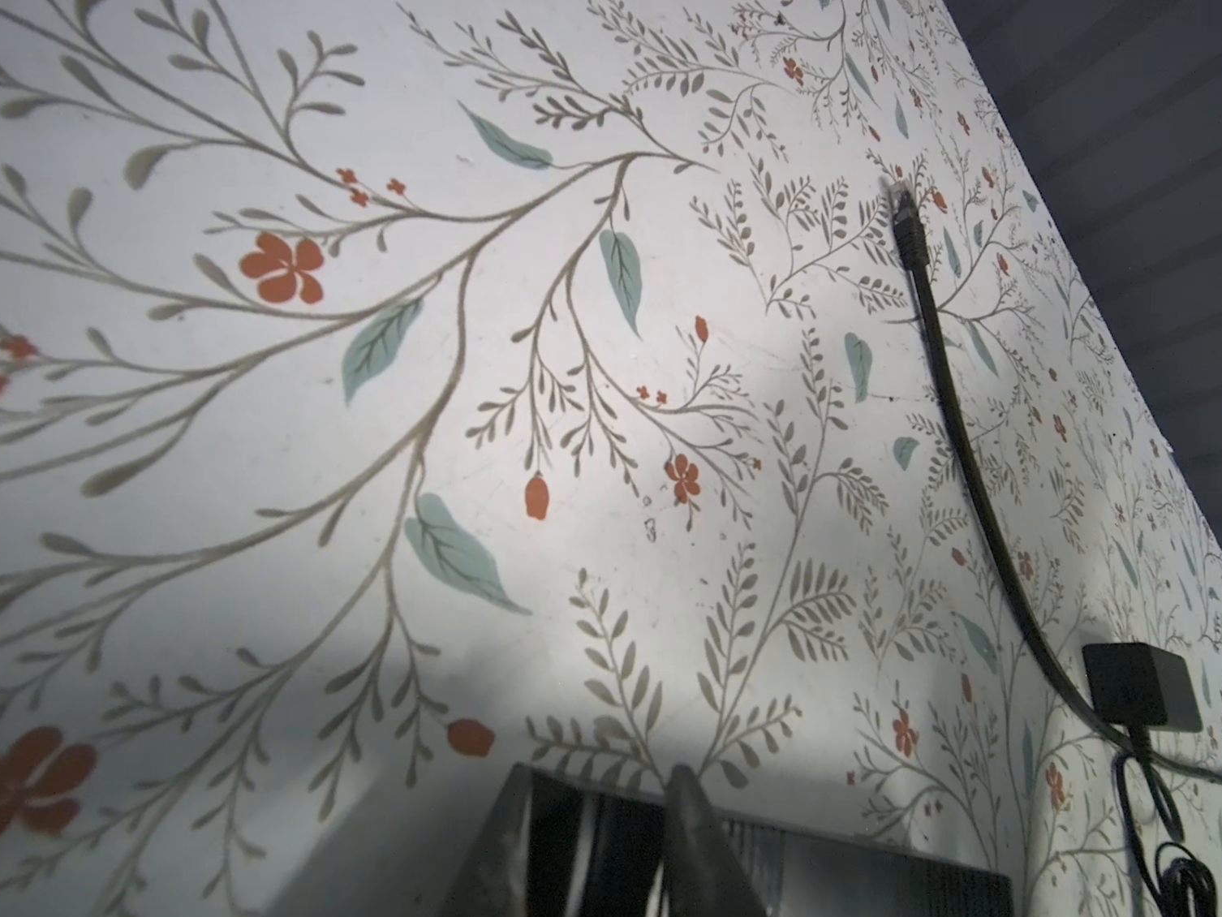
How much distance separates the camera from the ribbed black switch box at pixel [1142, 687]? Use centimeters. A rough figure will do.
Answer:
25 cm
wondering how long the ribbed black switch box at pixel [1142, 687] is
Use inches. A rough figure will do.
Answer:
2 in
